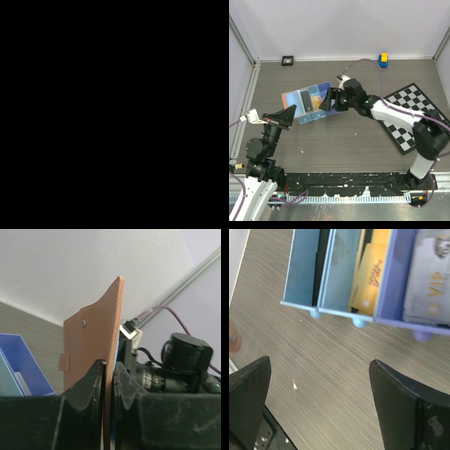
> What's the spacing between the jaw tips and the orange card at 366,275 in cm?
16.3
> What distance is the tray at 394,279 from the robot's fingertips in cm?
12.3
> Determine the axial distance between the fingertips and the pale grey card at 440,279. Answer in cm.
10.0
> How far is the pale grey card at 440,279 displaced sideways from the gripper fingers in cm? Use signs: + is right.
12.6
